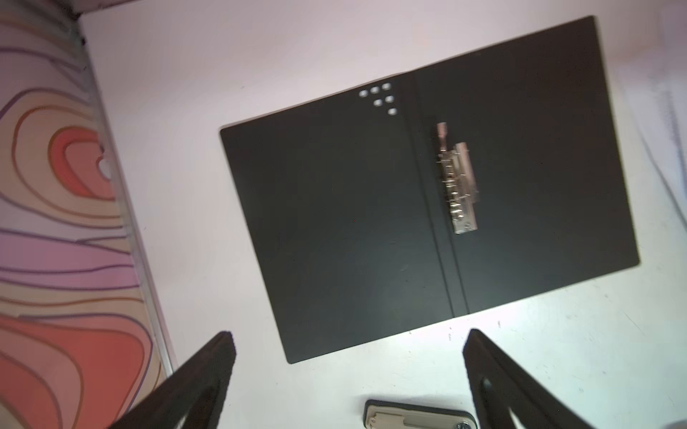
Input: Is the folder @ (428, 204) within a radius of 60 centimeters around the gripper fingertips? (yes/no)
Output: Yes
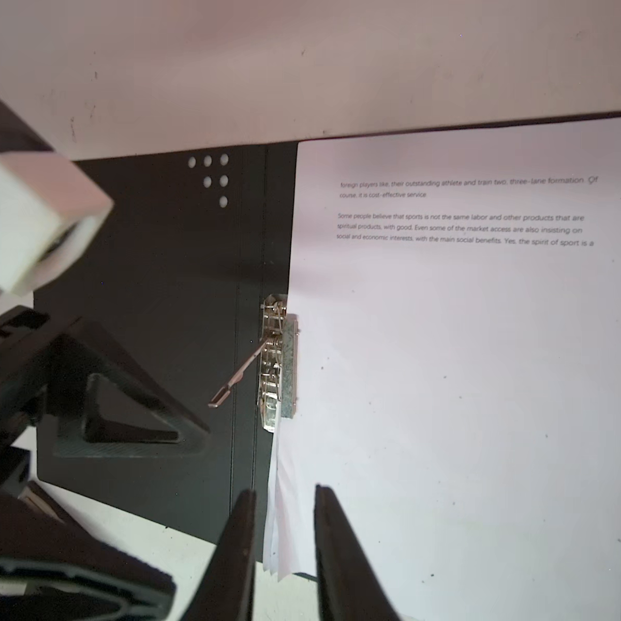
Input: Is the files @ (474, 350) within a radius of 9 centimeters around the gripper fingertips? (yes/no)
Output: No
